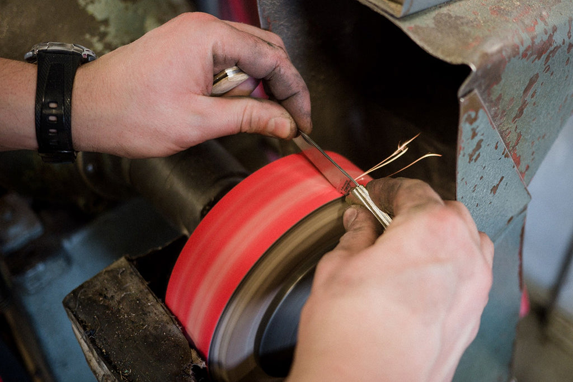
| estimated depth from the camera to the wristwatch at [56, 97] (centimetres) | 29.4 |
